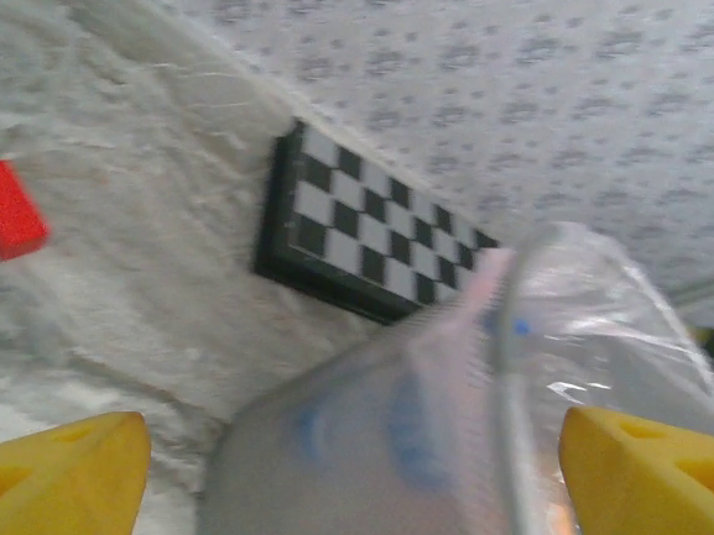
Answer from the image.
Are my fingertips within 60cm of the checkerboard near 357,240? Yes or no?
Yes
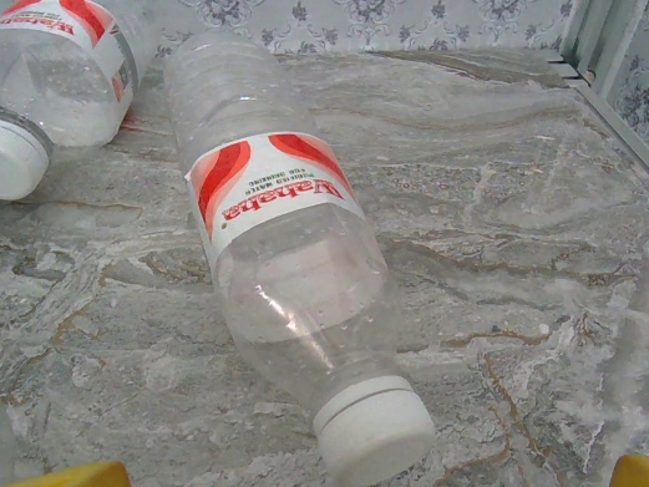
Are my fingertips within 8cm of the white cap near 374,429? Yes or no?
Yes
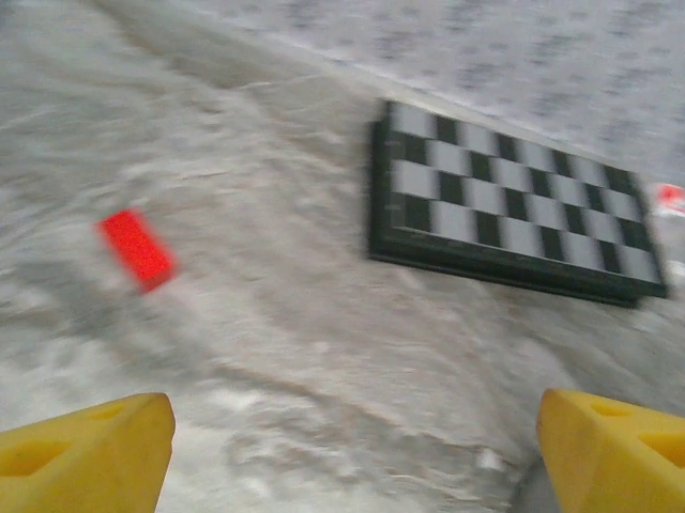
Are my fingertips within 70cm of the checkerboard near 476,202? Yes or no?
Yes
